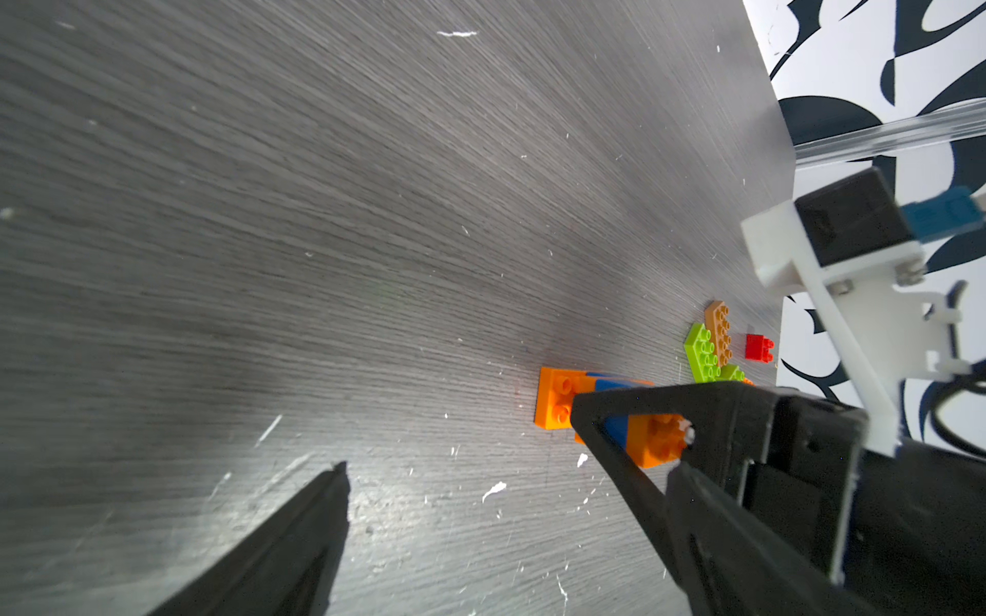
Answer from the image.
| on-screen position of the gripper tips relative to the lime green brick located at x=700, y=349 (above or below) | below |
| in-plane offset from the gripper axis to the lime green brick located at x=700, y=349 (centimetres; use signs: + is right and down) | +20, +11 |
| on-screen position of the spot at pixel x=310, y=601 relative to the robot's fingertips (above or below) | below |
